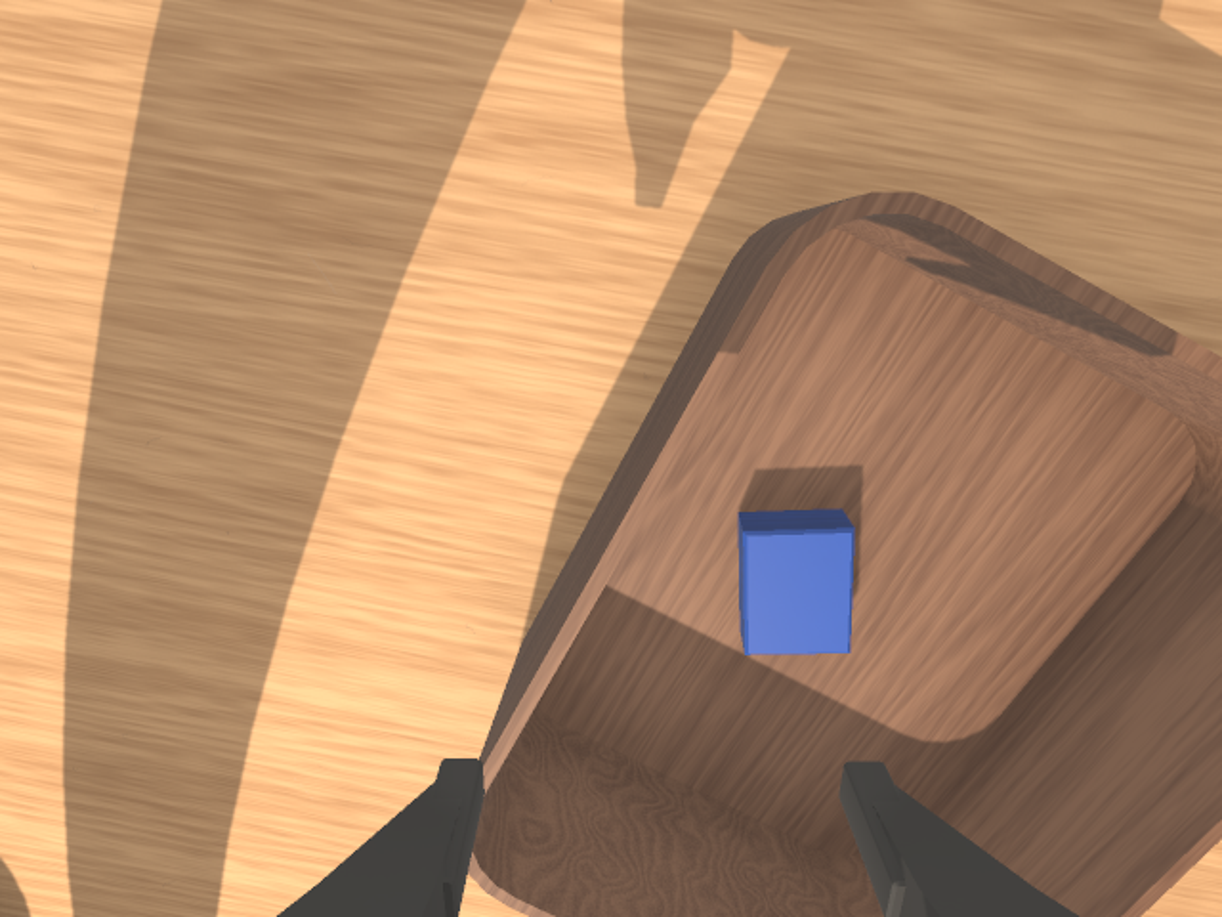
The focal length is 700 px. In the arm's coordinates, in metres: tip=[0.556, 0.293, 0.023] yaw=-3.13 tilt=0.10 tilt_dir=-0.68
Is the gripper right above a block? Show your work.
Block: at (795, 581)
Spot straight below the gripper: (664, 534)
Gap right in the image ≈ 0.041 m
Gap up in the image ≈ -0.006 m
Image right, in the arm's axes = (cos(yaw), sin(yaw)) = (cos(-3.13), sin(-3.13)) = (-1.000, -0.012)
Image up, in the arm's axes = (-sin(yaw), cos(yaw)) = (0.012, -1.000)
Move = gap right × image right + gap up × image up = 0.041 × (-1.000, -0.012) + (-0.006) × (0.012, -1.000) = (-0.041, 0.006) m
Target = tip + move = (0.556, 0.293) + (-0.041, 0.006) = (0.515, 0.299) m
Distance to move = √((-0.041)² + 0.006²) = 0.041 m
Lined up (within 0.02 m)? 0.041 ≥ 0.02, so no
